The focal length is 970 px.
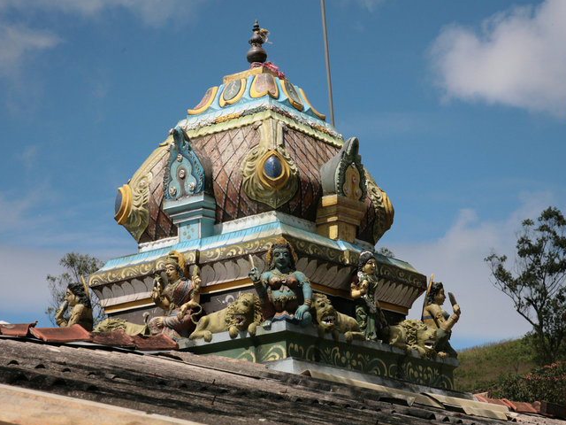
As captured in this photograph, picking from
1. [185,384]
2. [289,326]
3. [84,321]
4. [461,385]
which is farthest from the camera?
[461,385]

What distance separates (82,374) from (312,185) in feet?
24.1

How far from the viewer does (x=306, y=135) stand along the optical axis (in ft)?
45.5

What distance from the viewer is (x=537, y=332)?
122 ft

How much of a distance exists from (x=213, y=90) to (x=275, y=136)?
1.99 meters

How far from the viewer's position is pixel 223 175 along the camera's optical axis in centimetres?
1306

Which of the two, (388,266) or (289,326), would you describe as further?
(388,266)

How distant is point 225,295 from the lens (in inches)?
482

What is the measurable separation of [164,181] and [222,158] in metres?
0.86

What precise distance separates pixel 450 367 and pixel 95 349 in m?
6.09

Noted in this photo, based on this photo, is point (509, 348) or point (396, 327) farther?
point (509, 348)

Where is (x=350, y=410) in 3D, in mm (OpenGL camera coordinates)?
(496, -1451, -7089)

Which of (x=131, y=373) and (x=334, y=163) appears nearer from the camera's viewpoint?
(x=131, y=373)

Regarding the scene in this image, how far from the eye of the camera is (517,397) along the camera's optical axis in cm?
2794

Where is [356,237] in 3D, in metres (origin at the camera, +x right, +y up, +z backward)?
(1.06, -0.36, -13.86)

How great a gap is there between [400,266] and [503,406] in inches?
93.9

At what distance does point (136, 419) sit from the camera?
163 inches

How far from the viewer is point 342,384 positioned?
984cm

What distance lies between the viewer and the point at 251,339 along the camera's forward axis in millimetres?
11116

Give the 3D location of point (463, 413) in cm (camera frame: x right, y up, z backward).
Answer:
(199, -222, -1061)

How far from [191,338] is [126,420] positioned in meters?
7.58

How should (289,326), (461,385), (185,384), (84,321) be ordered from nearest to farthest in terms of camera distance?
(185,384), (289,326), (84,321), (461,385)

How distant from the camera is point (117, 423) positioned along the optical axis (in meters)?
3.98
